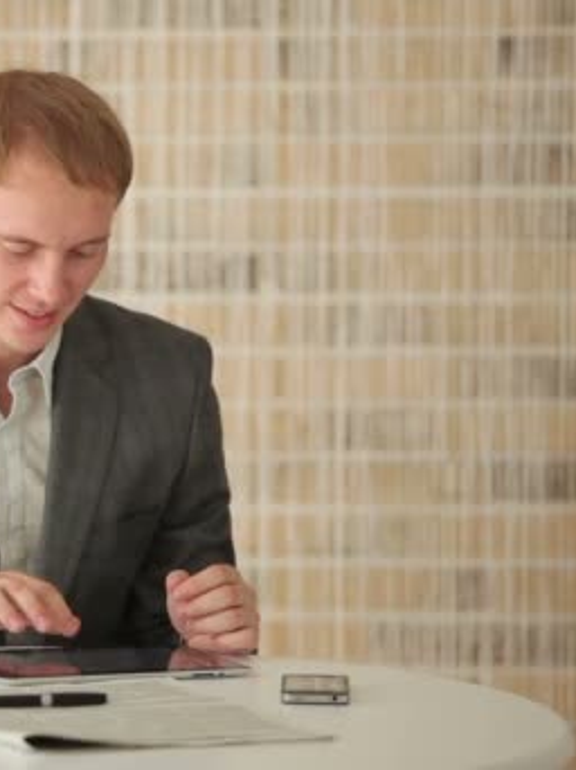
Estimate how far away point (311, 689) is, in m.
2.832
